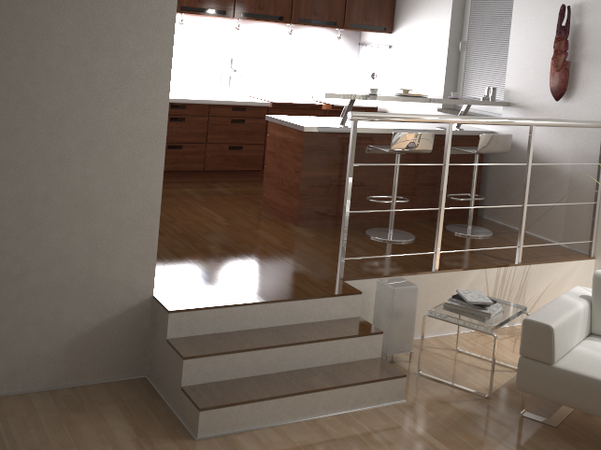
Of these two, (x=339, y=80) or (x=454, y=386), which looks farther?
(x=339, y=80)

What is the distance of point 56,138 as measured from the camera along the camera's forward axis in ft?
13.7

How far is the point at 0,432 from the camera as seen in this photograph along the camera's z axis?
403 centimetres

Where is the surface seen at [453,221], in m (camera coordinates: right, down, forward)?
(1.33, -0.03, 7.14)

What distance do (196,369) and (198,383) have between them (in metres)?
0.08

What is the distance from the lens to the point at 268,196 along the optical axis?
6.89 meters

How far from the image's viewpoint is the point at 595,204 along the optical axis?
246 inches

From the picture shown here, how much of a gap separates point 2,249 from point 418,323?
2.73 metres

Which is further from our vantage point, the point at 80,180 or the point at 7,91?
the point at 80,180

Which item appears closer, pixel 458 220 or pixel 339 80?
pixel 458 220

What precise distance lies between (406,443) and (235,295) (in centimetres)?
123

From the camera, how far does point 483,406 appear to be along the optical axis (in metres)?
4.72

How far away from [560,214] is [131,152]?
148 inches

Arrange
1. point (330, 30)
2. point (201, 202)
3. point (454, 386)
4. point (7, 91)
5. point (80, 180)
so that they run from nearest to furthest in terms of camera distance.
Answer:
point (7, 91) → point (80, 180) → point (454, 386) → point (201, 202) → point (330, 30)

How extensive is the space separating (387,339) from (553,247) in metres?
2.08

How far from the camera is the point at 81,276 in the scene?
4.42m

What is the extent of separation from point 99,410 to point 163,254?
1.33 metres

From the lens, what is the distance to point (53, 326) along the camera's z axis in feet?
14.5

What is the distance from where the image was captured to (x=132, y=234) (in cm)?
449

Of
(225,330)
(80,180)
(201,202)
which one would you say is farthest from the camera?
(201,202)

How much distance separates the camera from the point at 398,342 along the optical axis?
5.15 meters

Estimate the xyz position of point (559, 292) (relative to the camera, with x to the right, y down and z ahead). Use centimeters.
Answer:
(193, 50, 622)

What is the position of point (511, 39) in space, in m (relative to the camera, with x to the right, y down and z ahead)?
(1.85, -1.60, 6.94)
